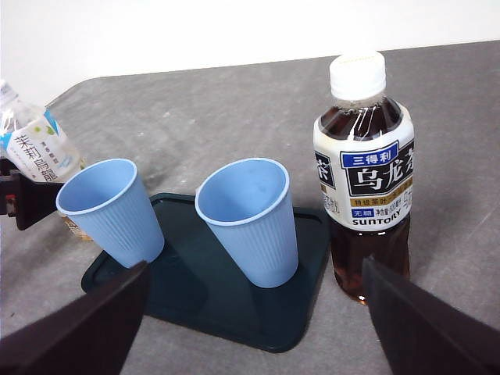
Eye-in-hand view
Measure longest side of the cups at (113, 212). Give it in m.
~0.119 m

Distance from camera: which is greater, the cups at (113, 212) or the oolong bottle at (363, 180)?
the cups

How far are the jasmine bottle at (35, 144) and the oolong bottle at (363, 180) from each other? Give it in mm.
~320 mm

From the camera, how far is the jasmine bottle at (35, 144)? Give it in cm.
~35.4 cm

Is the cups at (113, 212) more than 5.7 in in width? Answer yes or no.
no

